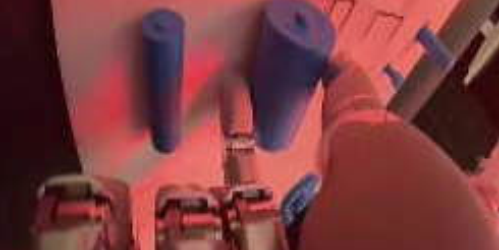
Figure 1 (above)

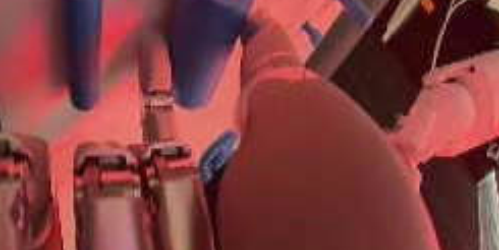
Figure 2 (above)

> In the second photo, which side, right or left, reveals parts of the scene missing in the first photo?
right
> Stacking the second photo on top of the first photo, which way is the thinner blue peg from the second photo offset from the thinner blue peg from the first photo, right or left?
left
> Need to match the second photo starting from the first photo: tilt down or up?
down
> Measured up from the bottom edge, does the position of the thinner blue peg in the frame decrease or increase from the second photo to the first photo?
decrease
